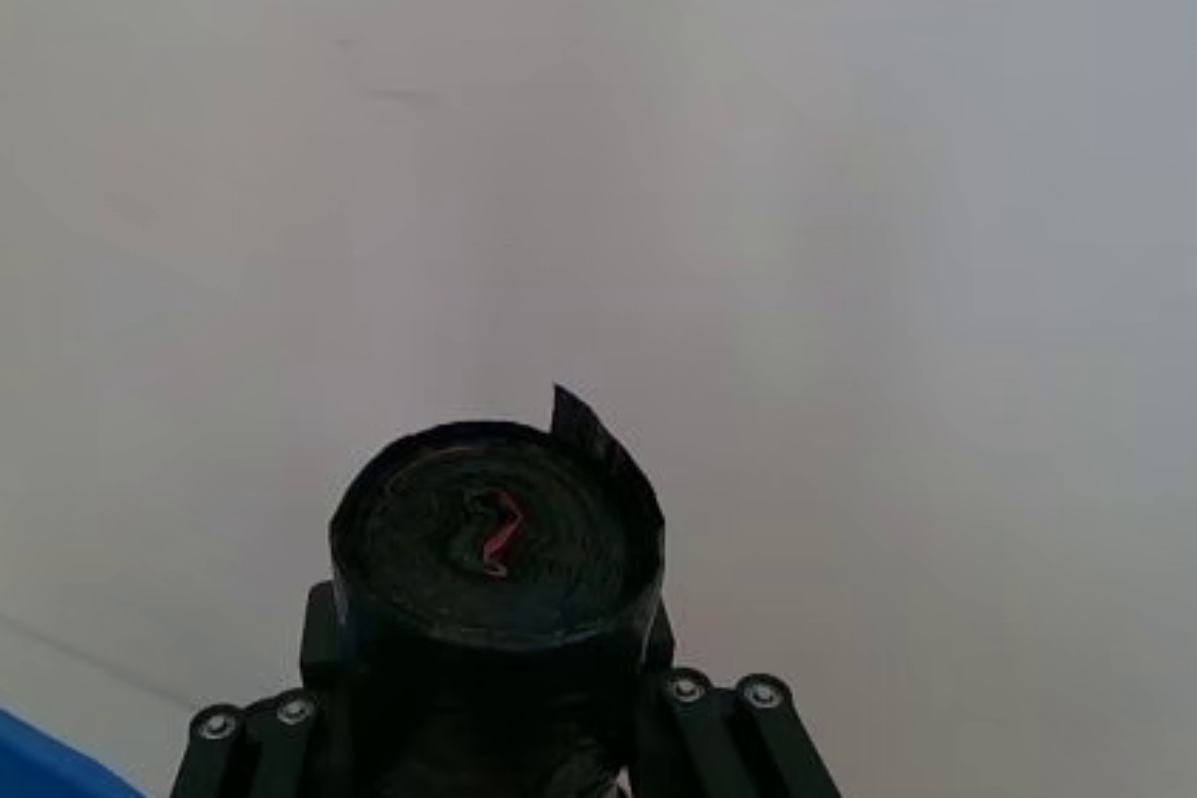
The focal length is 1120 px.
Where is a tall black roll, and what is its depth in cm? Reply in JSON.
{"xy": [496, 547], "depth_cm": 13.9}
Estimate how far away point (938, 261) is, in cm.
36.7
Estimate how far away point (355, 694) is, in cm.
13.9
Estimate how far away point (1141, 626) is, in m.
0.350
